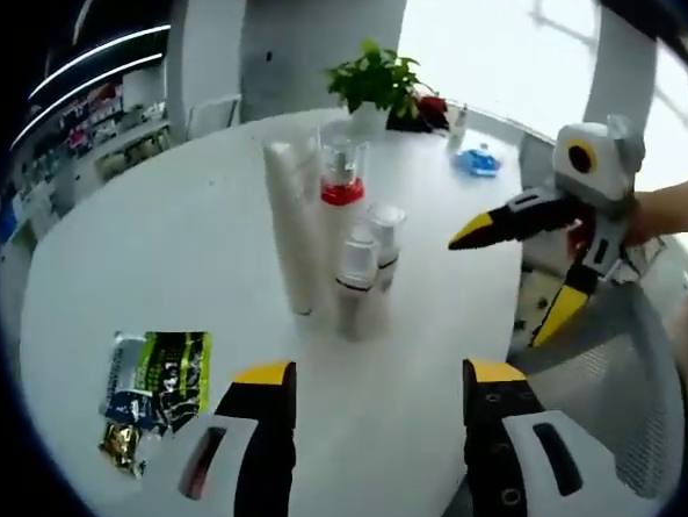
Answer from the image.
How far is pixel (352,134) from me, looking through this camera, in centimetres? Digits only. 82.4
Quick one: pixel (208,431) or pixel (491,340), which is farther out from the camera? pixel (491,340)
Looking at this photo, what's the depth of pixel (398,129), in centimetres? Digits only. 94.1
More than 200cm between the camera and pixel (203,129)? Write 1 for yes and 0 for no. 0
From this vantage point, how far off is pixel (355,379), in centimetres? Digits only. 20.5
